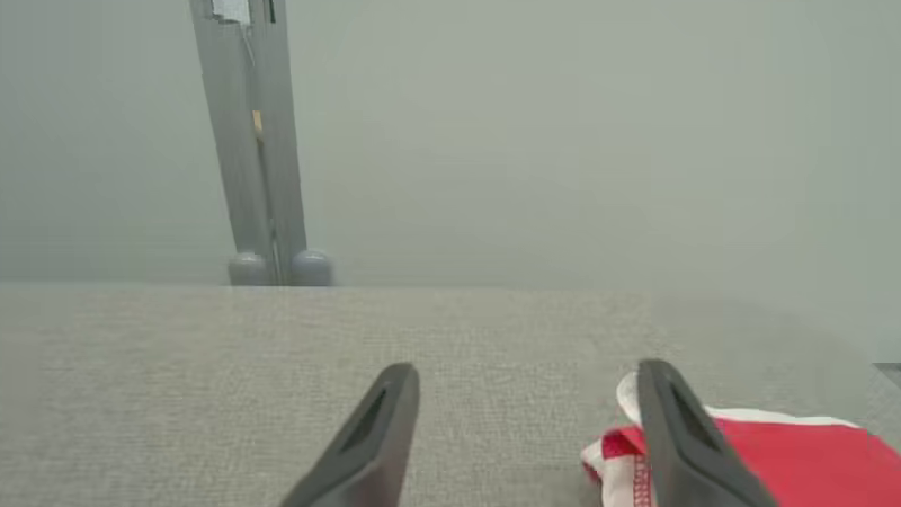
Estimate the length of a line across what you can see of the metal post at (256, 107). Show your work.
Actual size ≈ 7.7 cm
Edge pixels: (210, 114), (292, 102)
Apparent size = √((292 - 210)² + (114 - 102)²) = 83 px
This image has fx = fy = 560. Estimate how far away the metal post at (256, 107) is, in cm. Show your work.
Depth = focal length × actual size / apparent size = 560 × 7.7 / 83 = 52.0 cm
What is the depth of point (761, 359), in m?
0.362
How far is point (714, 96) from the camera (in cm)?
59.7
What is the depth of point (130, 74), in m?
0.482
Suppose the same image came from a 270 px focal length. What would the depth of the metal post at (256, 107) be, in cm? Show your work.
Depth = focal length × actual size / apparent size = 270 × 7.7 / 83 = 25.0 cm
